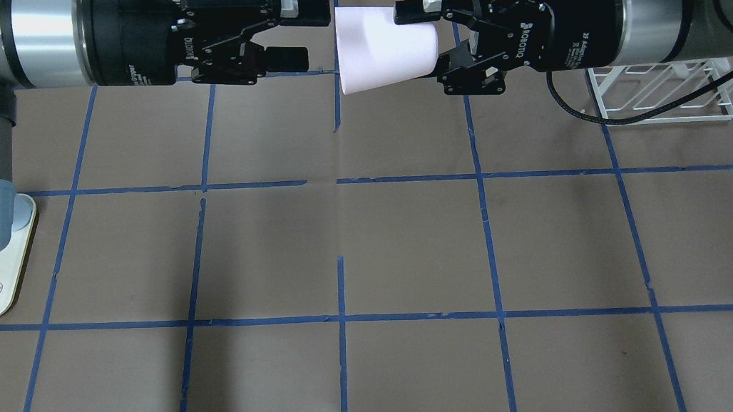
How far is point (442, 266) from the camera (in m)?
0.807
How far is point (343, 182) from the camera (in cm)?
88.0
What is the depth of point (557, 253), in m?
0.808
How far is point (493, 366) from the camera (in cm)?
74.4
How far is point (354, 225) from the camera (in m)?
0.846
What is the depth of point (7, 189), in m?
0.348
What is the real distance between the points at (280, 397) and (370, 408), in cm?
13.4
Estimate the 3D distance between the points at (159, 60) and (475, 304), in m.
0.615
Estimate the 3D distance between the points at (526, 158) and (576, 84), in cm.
19.5
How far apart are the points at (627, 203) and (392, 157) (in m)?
0.399
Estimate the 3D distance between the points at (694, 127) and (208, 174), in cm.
87.7
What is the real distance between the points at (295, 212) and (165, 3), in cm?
54.3
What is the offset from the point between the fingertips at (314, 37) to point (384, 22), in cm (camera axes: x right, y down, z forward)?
5.9, -1.5, 0.9
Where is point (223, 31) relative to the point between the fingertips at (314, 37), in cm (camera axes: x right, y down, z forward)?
-6.6, 0.9, -4.5
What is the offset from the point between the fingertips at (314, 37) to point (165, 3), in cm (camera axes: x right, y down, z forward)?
-10.3, -0.6, -5.9
